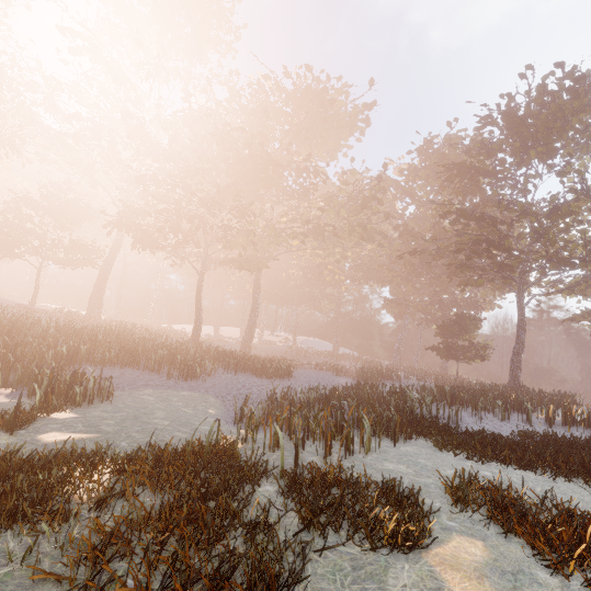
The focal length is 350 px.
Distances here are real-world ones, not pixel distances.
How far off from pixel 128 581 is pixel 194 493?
1522 millimetres

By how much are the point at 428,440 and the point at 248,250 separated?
3297 cm

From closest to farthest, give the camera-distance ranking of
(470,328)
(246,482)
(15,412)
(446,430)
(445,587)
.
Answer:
(445,587) → (246,482) → (15,412) → (446,430) → (470,328)

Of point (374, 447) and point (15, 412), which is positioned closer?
point (15, 412)

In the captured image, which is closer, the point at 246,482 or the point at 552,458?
the point at 246,482

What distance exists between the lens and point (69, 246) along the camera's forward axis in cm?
3639

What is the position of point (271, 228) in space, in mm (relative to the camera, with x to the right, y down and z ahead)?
(-2374, -6415, 33671)

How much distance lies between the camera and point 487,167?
31338mm

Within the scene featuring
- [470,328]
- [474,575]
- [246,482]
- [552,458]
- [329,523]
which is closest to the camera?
[474,575]

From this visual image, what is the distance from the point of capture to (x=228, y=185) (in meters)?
31.6

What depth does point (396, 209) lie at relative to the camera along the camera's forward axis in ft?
190

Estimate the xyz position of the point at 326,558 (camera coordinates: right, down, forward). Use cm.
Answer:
(40, 345, 458)

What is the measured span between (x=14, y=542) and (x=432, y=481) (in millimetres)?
7578

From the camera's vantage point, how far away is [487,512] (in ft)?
19.9

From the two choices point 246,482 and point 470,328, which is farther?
point 470,328

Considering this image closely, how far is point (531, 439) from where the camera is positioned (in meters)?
13.8

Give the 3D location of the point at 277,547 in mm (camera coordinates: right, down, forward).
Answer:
(-245, 3411, 4704)

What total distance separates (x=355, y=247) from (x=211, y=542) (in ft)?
144

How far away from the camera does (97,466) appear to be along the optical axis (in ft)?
21.1

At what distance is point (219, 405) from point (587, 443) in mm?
14387

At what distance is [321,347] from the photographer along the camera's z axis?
79.4m

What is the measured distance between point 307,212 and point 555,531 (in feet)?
126

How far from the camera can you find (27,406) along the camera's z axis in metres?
10.7
